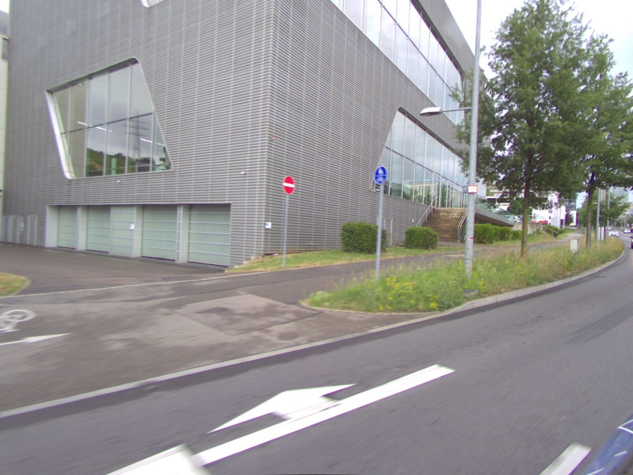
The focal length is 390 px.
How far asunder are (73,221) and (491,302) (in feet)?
93.8

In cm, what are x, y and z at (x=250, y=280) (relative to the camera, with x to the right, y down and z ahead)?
(-168, 105, 1000)

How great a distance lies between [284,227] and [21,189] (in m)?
26.1

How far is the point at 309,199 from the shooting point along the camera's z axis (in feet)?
64.5

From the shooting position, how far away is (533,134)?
12.7m

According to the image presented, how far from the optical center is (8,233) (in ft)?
106

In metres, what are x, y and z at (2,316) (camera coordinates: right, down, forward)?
(-4.79, 1.16, 6.00)

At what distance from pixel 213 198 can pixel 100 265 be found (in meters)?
5.54

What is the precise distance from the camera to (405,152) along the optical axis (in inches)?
1204

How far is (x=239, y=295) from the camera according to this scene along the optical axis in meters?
8.11

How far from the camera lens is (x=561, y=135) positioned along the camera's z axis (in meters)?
13.4

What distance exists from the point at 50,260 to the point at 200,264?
21.3 feet

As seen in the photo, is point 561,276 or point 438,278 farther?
point 561,276

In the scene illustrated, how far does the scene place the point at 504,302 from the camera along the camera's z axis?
29.0 ft

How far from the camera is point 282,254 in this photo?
1788 cm

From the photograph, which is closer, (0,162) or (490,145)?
(490,145)

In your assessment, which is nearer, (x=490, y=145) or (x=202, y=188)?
(x=490, y=145)

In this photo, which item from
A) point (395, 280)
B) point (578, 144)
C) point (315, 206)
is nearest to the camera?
point (395, 280)

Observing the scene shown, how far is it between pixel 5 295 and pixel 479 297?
30.8 ft

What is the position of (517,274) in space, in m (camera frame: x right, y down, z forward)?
(5.79, 1.02, 11.34)

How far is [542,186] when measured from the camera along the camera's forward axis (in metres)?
14.9

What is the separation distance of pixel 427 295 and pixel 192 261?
49.6 ft

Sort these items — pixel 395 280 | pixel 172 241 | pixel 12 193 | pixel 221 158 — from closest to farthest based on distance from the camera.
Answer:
1. pixel 395 280
2. pixel 221 158
3. pixel 172 241
4. pixel 12 193
